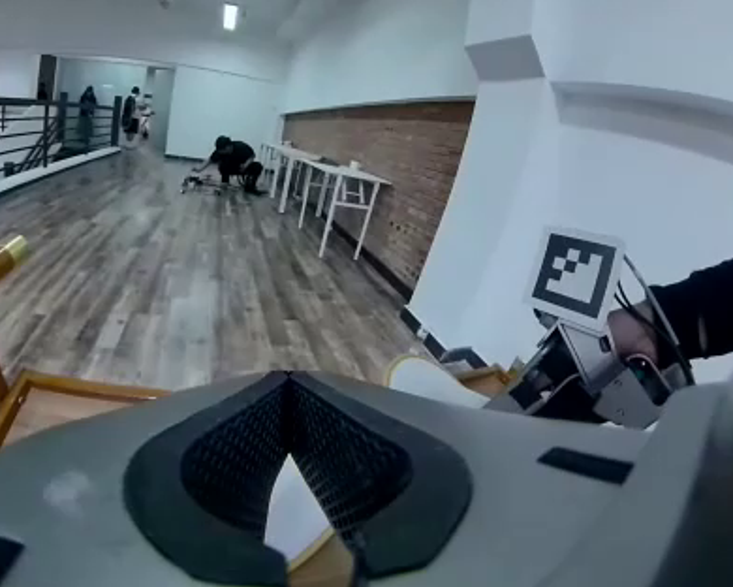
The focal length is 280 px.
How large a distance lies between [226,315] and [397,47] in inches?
96.82

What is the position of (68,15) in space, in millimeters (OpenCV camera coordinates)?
(-4295, -4167, 1423)

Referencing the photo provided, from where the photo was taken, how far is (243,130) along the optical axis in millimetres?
4333

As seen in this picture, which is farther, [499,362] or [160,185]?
[160,185]

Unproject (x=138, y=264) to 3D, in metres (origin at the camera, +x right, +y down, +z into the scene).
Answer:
(-1.388, -0.128, 1.385)

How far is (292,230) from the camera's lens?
2798 millimetres

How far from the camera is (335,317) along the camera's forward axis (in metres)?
1.699

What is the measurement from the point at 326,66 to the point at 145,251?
335.6 cm

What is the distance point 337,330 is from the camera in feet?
5.224

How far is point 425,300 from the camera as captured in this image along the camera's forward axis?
69.27 inches

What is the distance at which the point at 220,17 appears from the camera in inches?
116.18

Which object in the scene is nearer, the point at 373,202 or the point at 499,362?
the point at 499,362

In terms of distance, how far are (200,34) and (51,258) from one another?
466.6 centimetres

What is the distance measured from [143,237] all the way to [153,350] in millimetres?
1213

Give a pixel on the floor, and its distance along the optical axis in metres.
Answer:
(145, 281), 1.294 metres

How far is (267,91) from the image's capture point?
419.4cm

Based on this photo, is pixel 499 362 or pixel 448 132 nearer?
pixel 499 362

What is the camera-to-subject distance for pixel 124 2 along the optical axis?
1.890m
